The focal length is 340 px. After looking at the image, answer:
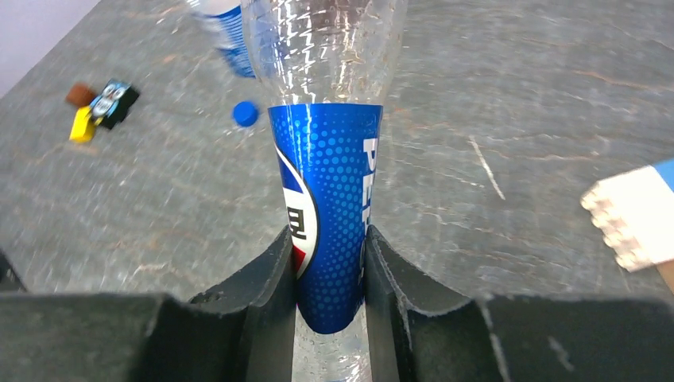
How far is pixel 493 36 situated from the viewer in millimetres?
368

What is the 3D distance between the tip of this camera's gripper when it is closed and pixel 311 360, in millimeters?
188

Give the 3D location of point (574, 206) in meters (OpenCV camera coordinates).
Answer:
(0.198, 0.012, 0.282)

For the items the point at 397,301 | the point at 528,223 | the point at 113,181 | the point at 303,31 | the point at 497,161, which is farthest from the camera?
the point at 113,181

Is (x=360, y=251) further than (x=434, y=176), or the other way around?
(x=434, y=176)

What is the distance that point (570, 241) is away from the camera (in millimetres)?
273

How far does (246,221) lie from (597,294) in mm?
310

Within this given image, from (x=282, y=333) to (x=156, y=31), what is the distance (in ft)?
1.972

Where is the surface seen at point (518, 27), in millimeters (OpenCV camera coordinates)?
(196, -176, 364)

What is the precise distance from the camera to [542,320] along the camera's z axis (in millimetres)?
33

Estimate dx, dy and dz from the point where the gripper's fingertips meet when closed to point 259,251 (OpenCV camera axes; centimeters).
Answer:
(-7.4, 4.2, 19.1)

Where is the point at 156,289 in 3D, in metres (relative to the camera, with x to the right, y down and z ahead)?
(-0.185, 0.101, 0.354)

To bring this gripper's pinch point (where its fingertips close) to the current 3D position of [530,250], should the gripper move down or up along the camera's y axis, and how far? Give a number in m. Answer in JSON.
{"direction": "down", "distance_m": 0.030}

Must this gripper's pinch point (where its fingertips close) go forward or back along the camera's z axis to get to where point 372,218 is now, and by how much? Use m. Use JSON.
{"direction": "forward", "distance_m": 0.174}

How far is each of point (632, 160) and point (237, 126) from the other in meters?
0.392

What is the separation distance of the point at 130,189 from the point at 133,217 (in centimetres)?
4.1

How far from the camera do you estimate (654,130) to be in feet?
0.946

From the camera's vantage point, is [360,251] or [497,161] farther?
[497,161]

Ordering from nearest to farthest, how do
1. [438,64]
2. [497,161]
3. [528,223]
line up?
[528,223] < [497,161] < [438,64]

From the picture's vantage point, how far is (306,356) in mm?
291

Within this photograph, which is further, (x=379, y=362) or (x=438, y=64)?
(x=438, y=64)

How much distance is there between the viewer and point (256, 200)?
365mm

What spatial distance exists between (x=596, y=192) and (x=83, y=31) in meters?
0.780

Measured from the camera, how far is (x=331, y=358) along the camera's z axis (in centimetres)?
28.5

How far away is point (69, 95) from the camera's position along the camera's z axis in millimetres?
486

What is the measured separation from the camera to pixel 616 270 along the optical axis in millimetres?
257

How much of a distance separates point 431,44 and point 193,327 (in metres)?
0.410
